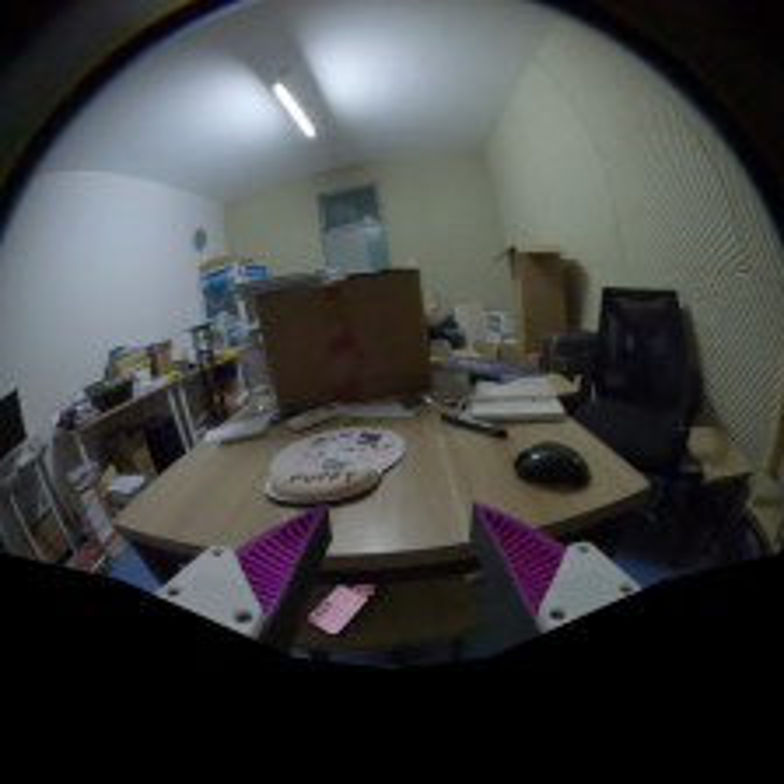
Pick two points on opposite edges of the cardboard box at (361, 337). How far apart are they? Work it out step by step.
Actual size ~ 41.1 cm
Edges: (267, 352), (426, 327)
Size in pixels = sqrt((426 - 267)**2 + (352 - 327)**2) = 161 px
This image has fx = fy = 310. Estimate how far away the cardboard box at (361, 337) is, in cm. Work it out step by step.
Depth = focal length * actual size / size in pixels = 310 * 41.1 / 161 = 79.1 cm
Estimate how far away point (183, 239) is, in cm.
283.3
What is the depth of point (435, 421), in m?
0.59
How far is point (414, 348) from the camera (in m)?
0.77
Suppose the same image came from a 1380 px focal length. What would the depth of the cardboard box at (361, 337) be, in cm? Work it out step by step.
Depth = focal length * actual size / size in pixels = 1380 * 41.1 / 161 = 352.3 cm
